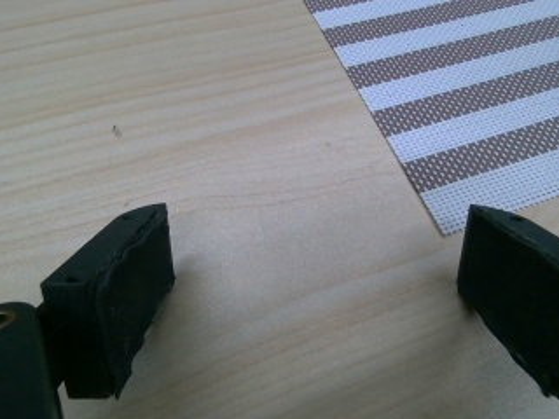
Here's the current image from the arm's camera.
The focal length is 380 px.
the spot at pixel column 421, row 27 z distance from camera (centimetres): 15
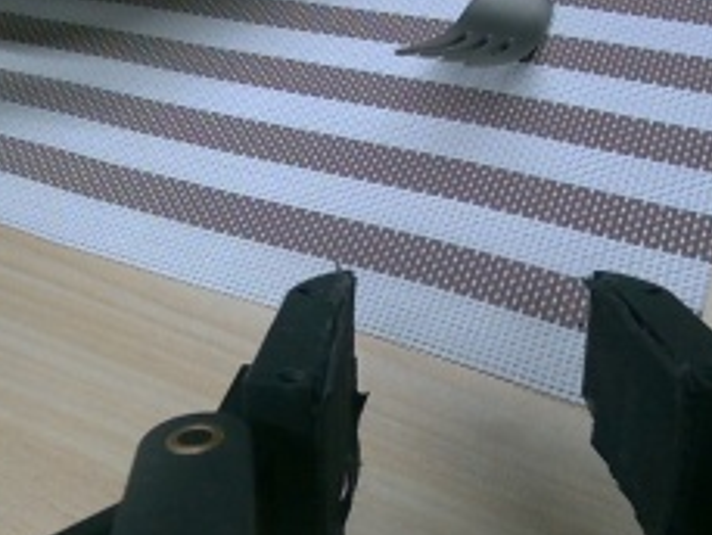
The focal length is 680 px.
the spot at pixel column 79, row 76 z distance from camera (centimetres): 21
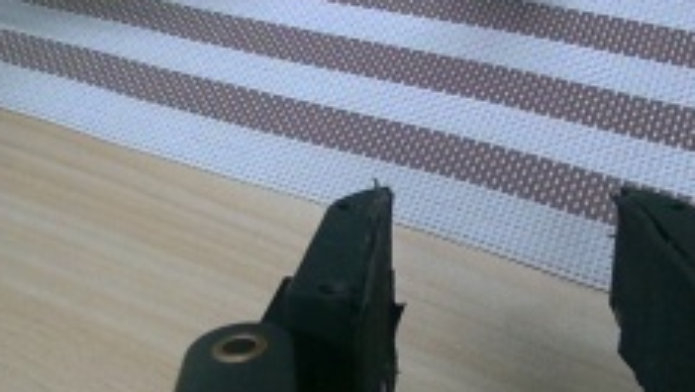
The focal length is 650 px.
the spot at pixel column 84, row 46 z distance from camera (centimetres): 21
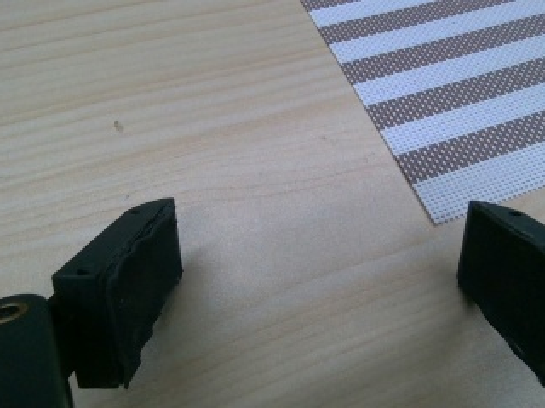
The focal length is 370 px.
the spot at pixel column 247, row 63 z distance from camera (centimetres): 14
